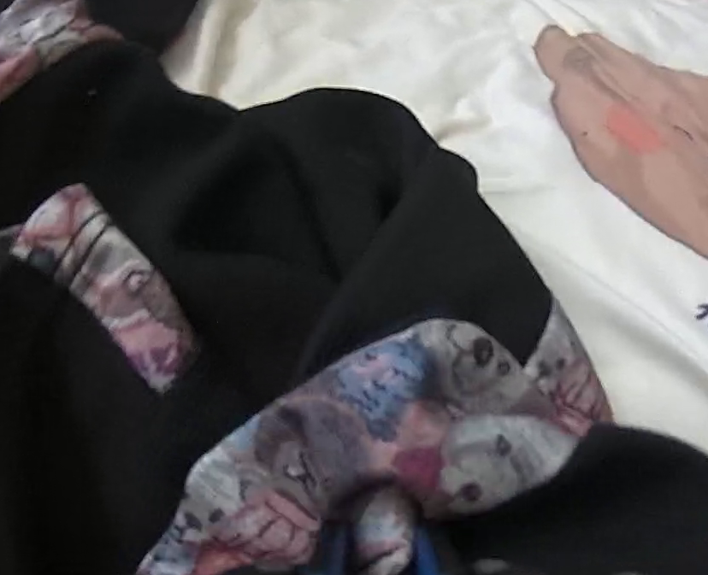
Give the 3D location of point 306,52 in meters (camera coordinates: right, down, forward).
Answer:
(-0.027, -0.132, 0.325)

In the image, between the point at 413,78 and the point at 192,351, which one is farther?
the point at 413,78

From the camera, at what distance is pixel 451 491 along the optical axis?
0.392ft

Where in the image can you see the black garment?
[178, 231]

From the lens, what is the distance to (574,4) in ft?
1.191

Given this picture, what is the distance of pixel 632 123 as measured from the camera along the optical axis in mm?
292

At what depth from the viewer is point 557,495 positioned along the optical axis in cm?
12.3

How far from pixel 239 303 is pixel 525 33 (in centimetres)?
27.8

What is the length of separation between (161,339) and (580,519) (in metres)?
0.113

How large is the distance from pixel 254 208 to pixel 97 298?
56 millimetres

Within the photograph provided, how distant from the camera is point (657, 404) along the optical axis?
0.202 meters

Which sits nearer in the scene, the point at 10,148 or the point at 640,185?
the point at 10,148

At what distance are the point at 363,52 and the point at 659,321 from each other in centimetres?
21.6

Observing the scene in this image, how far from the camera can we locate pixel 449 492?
11.9 centimetres

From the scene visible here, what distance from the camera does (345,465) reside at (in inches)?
4.73

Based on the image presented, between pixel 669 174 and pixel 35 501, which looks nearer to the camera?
pixel 35 501

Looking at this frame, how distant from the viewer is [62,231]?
162mm

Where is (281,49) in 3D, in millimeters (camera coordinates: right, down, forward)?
(-40, -132, 321)
